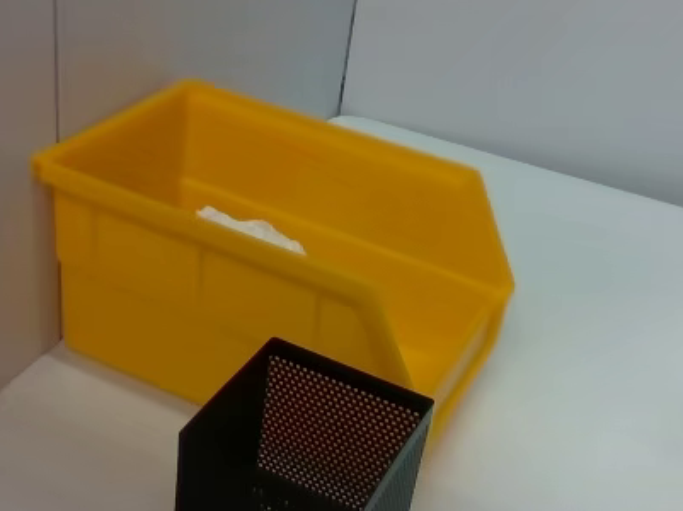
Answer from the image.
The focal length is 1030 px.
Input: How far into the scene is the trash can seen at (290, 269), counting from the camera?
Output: 458 mm
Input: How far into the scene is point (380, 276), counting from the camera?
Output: 588 mm
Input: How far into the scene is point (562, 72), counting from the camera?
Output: 828 mm
